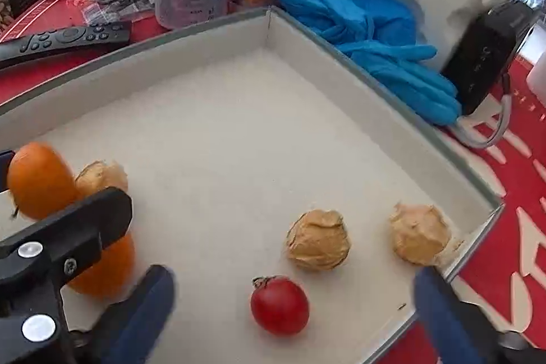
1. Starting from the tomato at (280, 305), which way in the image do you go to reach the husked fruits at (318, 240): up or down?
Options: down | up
up
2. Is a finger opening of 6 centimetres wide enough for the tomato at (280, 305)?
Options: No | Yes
Yes
